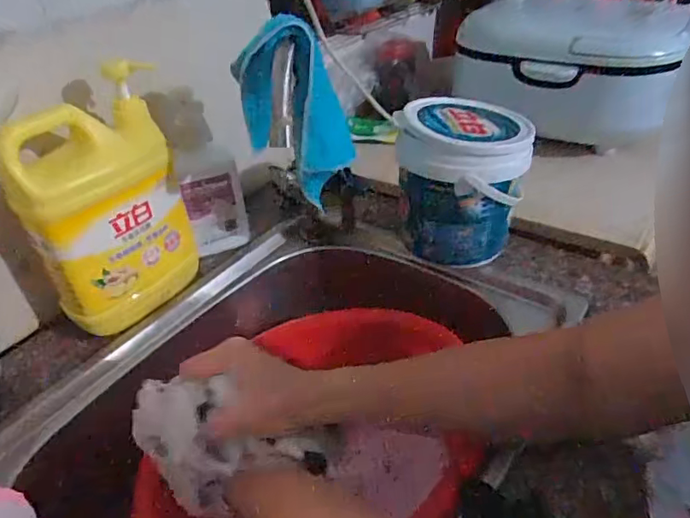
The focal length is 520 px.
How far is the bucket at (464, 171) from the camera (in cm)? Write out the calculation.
Edges: (464, 98), (464, 266)
Actual size ≈ 18.9 cm
Size in pixels = 266 - 98 = 168 px
Distance from the camera = focal length · actual size / size in pixels = 520 · 18.9 / 168 = 58.5 cm
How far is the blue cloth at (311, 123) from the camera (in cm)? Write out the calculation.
Edges: (257, 32), (322, 210)
Actual size ≈ 18.0 cm
Size in pixels = √((322 - 257)² + (210 - 32)²) = 189 px
Distance from the camera = focal length · actual size / size in pixels = 520 · 18.0 / 189 = 49.5 cm
